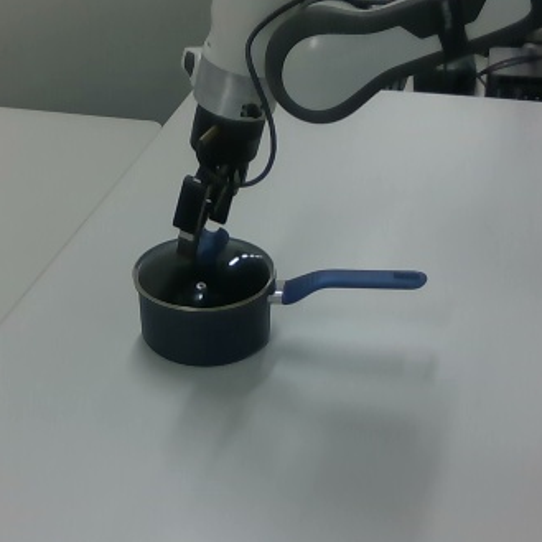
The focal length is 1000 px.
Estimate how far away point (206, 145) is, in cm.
105.0
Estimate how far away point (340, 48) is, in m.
0.859
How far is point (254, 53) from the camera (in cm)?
97.5
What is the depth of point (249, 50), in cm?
97.3
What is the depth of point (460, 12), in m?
0.829
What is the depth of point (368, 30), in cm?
85.3
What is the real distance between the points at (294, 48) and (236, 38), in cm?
11.2
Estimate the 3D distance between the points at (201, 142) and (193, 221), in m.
0.083
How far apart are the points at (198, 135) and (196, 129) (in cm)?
0.8
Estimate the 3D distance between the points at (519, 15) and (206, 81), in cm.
30.7
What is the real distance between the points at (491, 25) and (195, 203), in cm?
34.2
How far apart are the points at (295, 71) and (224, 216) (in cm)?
31.7
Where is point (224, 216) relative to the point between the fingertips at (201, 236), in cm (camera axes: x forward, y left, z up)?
2.3, -2.8, 2.6
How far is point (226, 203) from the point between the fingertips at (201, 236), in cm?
5.1
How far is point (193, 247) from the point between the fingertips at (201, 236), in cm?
5.2
